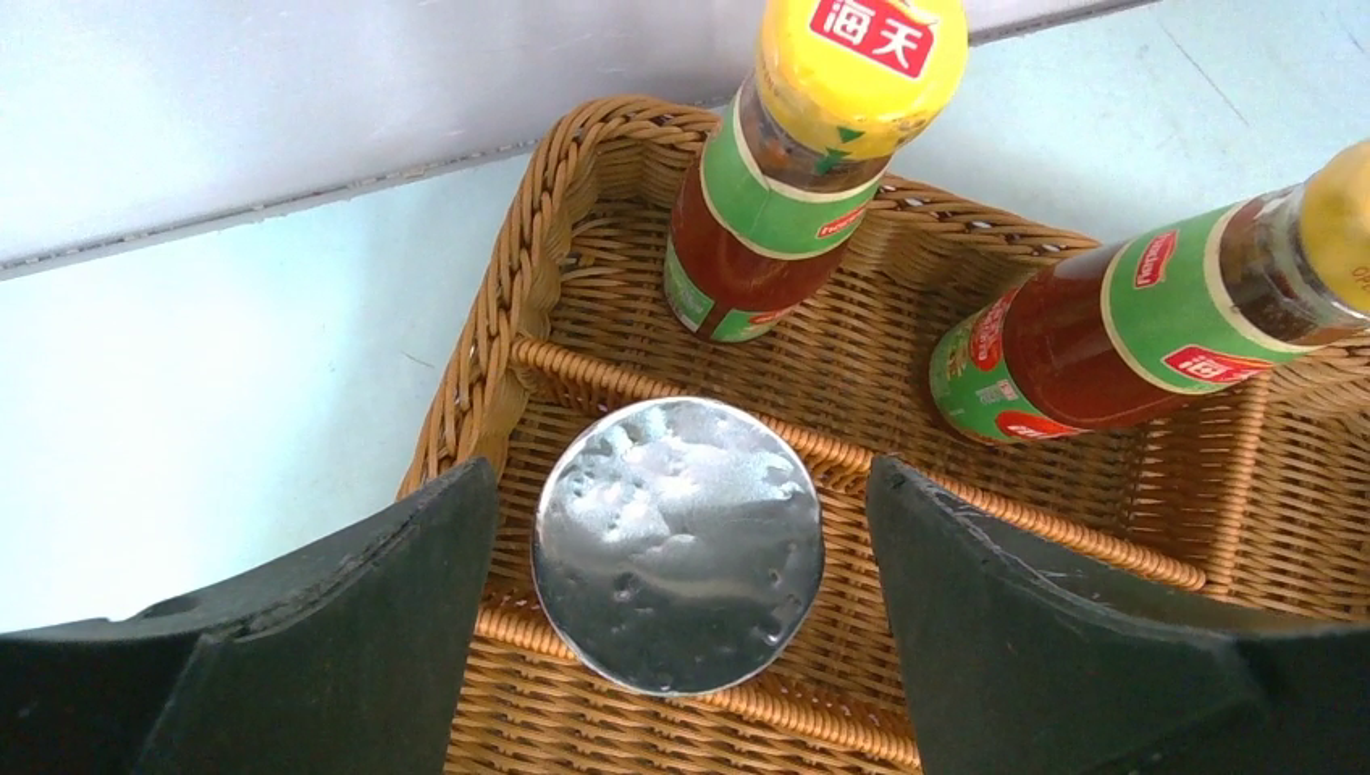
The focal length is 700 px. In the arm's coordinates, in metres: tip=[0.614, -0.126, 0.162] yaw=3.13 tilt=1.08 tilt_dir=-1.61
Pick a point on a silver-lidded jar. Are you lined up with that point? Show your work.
Silver-lidded jar: pixel (677, 532)
Going straight down, the gripper lands at: (681, 472)
Gap right in the image ≈ -0.001 m
Gap up in the image ≈ -0.012 m
Image right, in the arm's axes = (cos(yaw), sin(yaw)) = (cos(3.13), sin(3.13)) = (-1.000, 0.012)
Image up, in the arm's axes = (-sin(yaw), cos(yaw)) = (-0.012, -1.000)
Move = gap right × image right + gap up × image up = -0.001 × (-1.000, 0.012) + (-0.012) × (-0.012, -1.000) = (0.001, 0.012) m
Target = tip + move = (0.614, -0.126) + (0.001, 0.012) = (0.615, -0.114) m
Length of the move = √(0.001² + 0.012²) = 0.012 m
Lined up (within 0.02 m)? 0.012 < 0.02, so yes
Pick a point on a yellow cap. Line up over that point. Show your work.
Yellow cap: pixel (858, 57)
Going straight down, the gripper lands at: (681, 472)
Gap right in the image ≈ 0.025 m
Gap up in the image ≈ 0.060 m
Image right, in the arm's axes = (cos(yaw), sin(yaw)) = (cos(3.13), sin(3.13)) = (-1.000, 0.012)
Image up, in the arm's axes = (-sin(yaw), cos(yaw)) = (-0.012, -1.000)
Move = gap right × image right + gap up × image up = 0.025 × (-1.000, 0.012) + 0.060 × (-0.012, -1.000) = (-0.026, -0.060) m
Target = tip + move = (0.614, -0.126) + (-0.026, -0.060) = (0.588, -0.186) m
Length of the move = √((-0.026)² + (-0.060)²) = 0.065 m
Lined up to begin with (within 0.02 m)? 0.065 ≥ 0.02, so no
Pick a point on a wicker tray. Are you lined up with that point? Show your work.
Wicker tray: pixel (1210, 499)
Going straight down, the gripper lands at: (681, 472)
Gap right in the image ≈ 0.196 m
Gap up in the image ≈ -0.002 m
Image right, in the arm's axes = (cos(yaw), sin(yaw)) = (cos(3.13), sin(3.13)) = (-1.000, 0.012)
Image up, in the arm's axes = (-sin(yaw), cos(yaw)) = (-0.012, -1.000)
Move = gap right × image right + gap up × image up = 0.196 × (-1.000, 0.012) + (-0.002) × (-0.012, -1.000) = (-0.196, 0.004) m
Target = tip + move = (0.614, -0.126) + (-0.196, 0.004) = (0.418, -0.122) m
Length of the move = √((-0.196)² + 0.004²) = 0.196 m
Lined up (within 0.02 m)? 0.196 ≥ 0.02, so no
